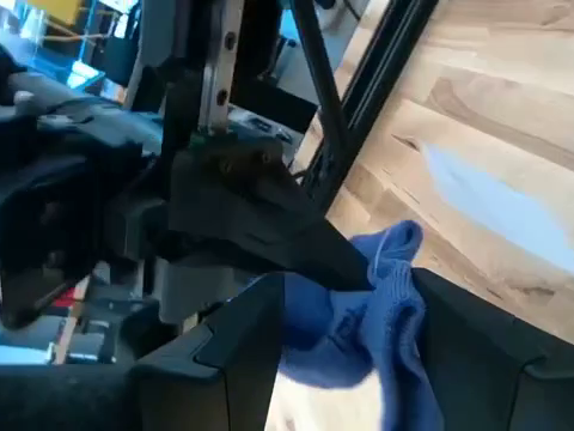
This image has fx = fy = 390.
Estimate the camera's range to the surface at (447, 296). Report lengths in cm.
8 cm

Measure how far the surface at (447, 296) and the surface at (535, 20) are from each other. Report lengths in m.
0.32 m

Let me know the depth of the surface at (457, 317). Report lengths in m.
0.08 m

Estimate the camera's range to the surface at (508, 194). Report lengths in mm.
276 mm

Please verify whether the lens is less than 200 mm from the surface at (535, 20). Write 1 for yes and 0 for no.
0

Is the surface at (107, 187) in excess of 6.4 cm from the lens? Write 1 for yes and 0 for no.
1

